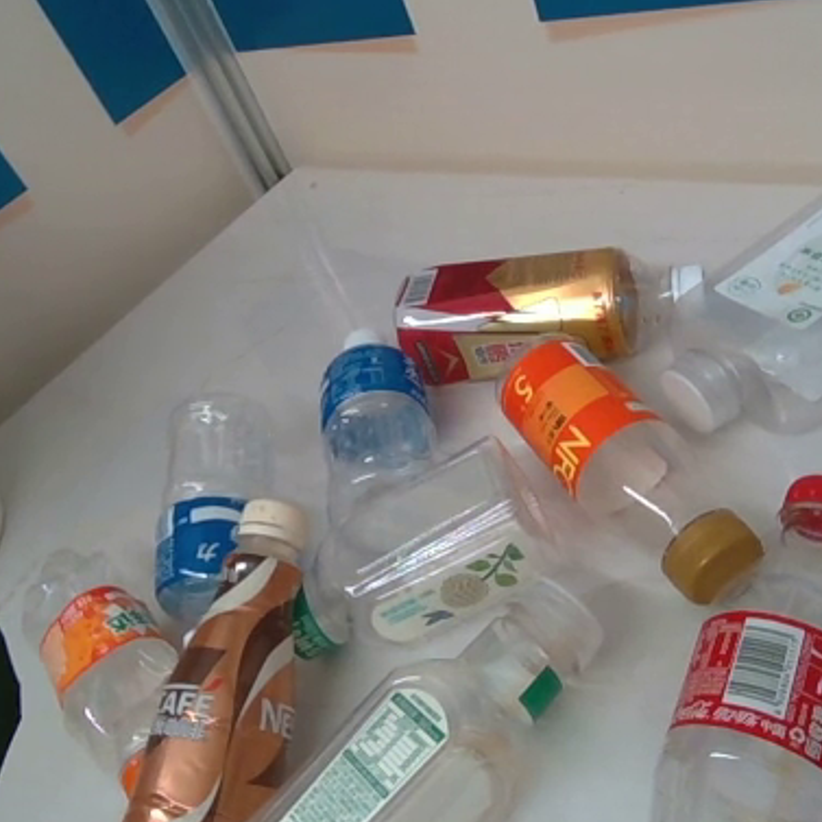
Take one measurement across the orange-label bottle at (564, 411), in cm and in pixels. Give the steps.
True size ≈ 5.5 cm
Endpoints: (530, 443), (610, 370)
Size in the image = √((610 − 530)² + (443 − 370)²) = 108 px
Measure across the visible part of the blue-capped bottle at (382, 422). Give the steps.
True size ≈ 6.1 cm
Endpoints: (321, 428), (430, 419)
Size in the image = √((430 − 321)² + (428 − 419)²) = 109 px
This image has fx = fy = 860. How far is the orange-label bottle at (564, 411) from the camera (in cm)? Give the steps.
Distance = focal length × true size ÷ size in the image = 860 × 5.5 ÷ 108 = 43.8 cm
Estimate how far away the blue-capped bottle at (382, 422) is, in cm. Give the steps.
Distance = focal length × true size ÷ size in the image = 860 × 6.1 ÷ 109 = 48.1 cm
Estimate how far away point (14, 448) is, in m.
0.695
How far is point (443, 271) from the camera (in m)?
0.536
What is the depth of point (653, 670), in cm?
36.3
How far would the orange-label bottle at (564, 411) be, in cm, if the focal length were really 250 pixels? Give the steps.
Distance = focal length × true size ÷ size in the image = 250 × 5.5 ÷ 108 = 12.7 cm
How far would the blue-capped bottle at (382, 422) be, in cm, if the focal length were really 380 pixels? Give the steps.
Distance = focal length × true size ÷ size in the image = 380 × 6.1 ÷ 109 = 21.3 cm
